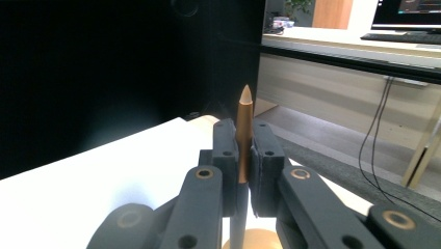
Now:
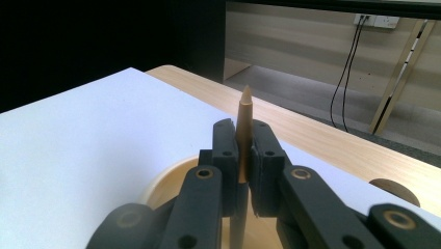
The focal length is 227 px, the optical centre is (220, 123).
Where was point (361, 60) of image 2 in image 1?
[392, 112]
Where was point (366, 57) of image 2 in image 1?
[397, 109]
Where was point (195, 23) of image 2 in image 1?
[230, 67]
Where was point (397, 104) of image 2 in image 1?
[433, 158]
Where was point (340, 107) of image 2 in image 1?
[370, 155]
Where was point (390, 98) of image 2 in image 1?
[426, 149]
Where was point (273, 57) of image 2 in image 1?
[301, 101]
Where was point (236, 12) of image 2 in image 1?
[269, 58]
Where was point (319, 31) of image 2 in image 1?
[349, 81]
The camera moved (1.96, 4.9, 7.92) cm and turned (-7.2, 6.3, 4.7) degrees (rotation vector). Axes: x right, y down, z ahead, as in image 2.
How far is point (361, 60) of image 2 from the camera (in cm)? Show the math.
Same point in image 1: (392, 112)
Lens distortion: small
Without the rotation = (392, 112) rotated by (7.2, -6.3, -4.7) degrees = (356, 73)
Parallax in y = 73 - 60 = 13 px
Pixels from centre = 73 - 123 = -50 px
Depth = (focal length × move down - pixels from centre × move ahead) / parallax = (227 × 4.9 - (-50) × 7.92) / 13 = (1112.3 - (-396)) / 13 = 1508.3 / 13 = 116.0 cm
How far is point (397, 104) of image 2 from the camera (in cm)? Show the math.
Same point in image 1: (433, 158)
Lens distortion: small
Without the rotation = (433, 158) rotated by (7.2, -6.3, -4.7) degrees = (390, 113)
Parallax in y = 113 - 104 = 9 px, too small to triangulate
Depth by eye ≈ 120.4 cm
